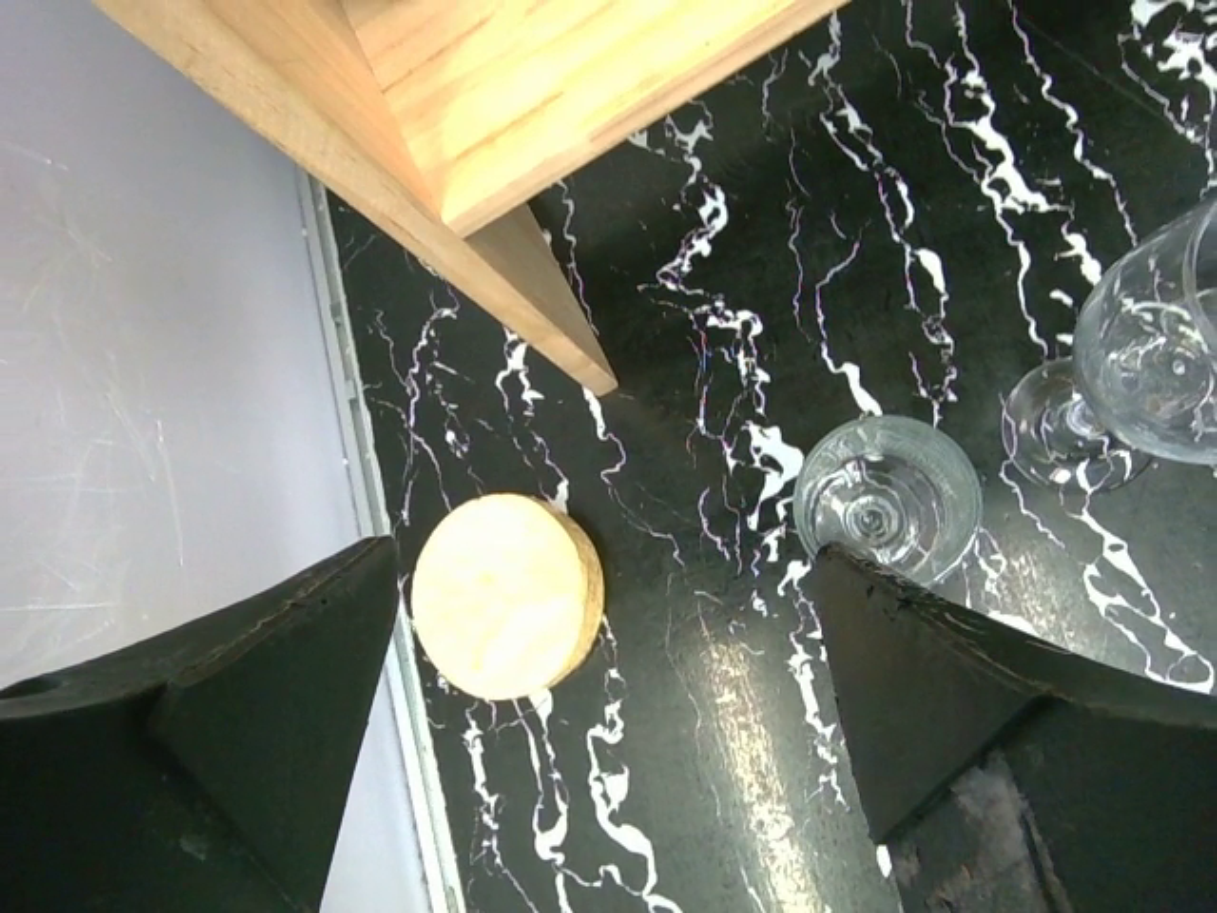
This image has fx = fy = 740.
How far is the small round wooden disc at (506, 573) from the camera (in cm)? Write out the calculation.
Actual size ≈ 10.7 cm
Edges: (506, 495), (506, 699)
Size in pixels = 699 − 495 = 204 px
Distance from the camera = focal length × actual size / size in pixels = 740 × 10.7 / 204 = 38.8 cm
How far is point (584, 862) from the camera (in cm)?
40.0
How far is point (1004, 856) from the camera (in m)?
0.08
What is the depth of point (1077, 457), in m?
0.36
